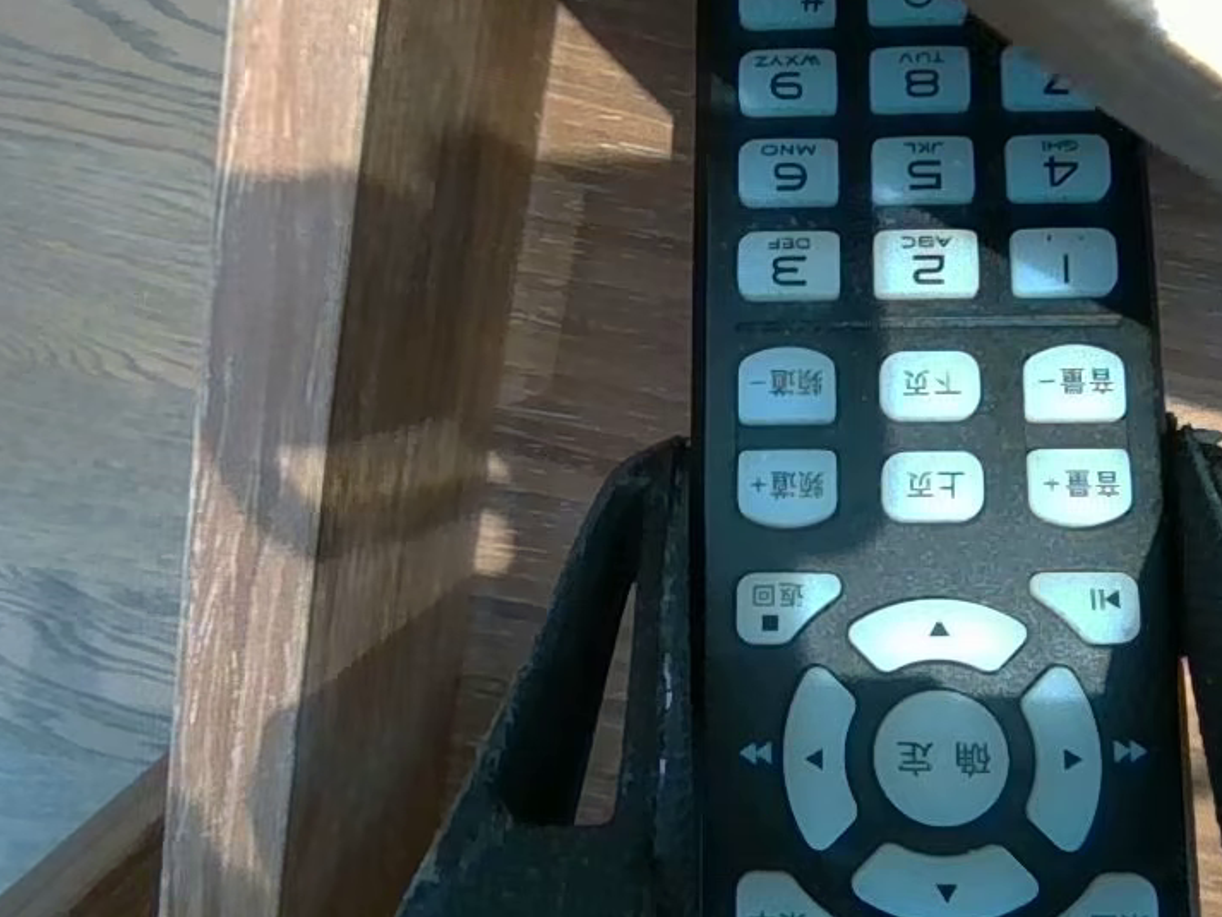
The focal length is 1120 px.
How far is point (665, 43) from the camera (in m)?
0.154
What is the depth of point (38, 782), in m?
0.693
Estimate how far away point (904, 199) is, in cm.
9.2
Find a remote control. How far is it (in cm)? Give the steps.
Position in the image: (948, 880)
Edges: (696, 476), (1162, 465)
Size in the image = √((1162 - 696)² + (476 - 465)²) = 466 px
True size ≈ 3.7 cm
Depth = focal length × true size / size in the image = 1120 × 3.7 / 466 = 8.9 cm
